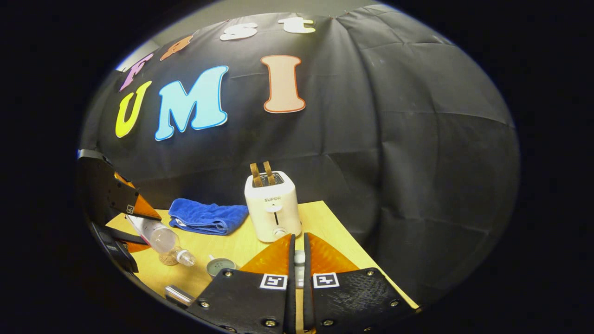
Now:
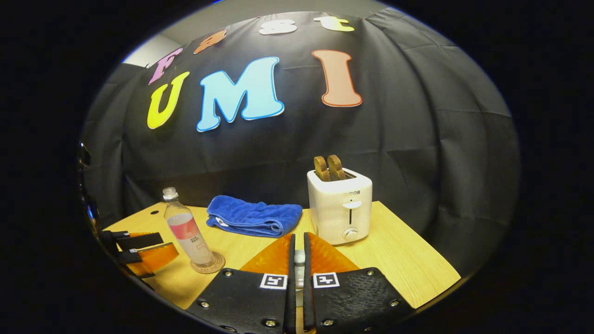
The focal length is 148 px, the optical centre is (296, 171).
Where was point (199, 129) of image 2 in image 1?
[157, 138]
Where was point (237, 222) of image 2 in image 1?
[192, 222]
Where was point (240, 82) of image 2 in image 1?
[191, 93]
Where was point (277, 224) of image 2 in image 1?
[222, 224]
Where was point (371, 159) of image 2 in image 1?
[312, 162]
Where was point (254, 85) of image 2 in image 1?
[203, 95]
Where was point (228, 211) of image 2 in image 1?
[186, 213]
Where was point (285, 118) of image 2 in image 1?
[230, 127]
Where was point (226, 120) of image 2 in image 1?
[179, 130]
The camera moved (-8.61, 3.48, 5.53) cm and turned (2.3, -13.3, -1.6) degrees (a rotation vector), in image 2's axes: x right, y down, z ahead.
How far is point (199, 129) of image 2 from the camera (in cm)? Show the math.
In image 1: (157, 138)
Lens distortion: too large to triangulate
Estimated depth ~ 46.9 cm
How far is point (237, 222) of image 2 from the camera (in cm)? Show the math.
In image 1: (192, 222)
Lens distortion: too large to triangulate
Estimated depth ~ 41.3 cm
